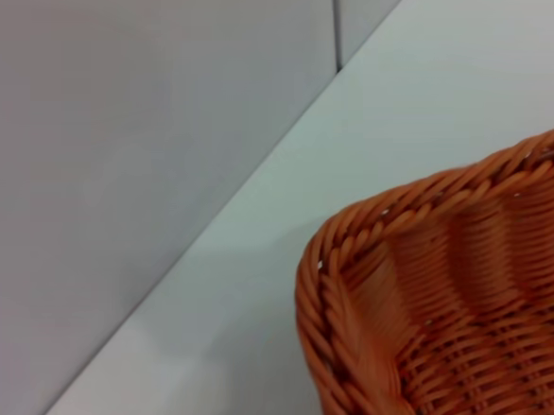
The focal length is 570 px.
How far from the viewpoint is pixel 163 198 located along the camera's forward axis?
26.8 centimetres

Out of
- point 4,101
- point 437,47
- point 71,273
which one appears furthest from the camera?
point 437,47

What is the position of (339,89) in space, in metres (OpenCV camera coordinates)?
(0.036, -0.069, 0.335)

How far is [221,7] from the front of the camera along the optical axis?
219mm

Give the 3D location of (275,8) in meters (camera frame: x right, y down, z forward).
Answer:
(-0.001, -0.085, 0.249)

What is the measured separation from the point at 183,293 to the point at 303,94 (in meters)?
0.127

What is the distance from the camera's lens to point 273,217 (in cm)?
31.0

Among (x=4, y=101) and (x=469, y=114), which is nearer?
(x=4, y=101)

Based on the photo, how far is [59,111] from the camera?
19.3 centimetres

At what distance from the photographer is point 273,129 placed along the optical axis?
0.316m

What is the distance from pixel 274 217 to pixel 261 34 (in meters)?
0.100

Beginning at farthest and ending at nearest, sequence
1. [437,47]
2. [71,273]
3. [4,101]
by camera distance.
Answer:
[437,47]
[71,273]
[4,101]

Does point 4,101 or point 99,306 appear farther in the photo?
point 99,306

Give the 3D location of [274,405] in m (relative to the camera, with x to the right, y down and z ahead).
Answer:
(-0.001, 0.093, 0.271)

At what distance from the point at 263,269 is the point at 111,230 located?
0.276ft

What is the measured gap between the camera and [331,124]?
0.327m

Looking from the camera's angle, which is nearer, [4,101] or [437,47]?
[4,101]

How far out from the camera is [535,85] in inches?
12.80

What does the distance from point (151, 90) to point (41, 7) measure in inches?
2.26

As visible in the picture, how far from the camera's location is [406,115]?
0.322 metres

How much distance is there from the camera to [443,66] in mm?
335

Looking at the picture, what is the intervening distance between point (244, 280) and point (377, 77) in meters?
0.140
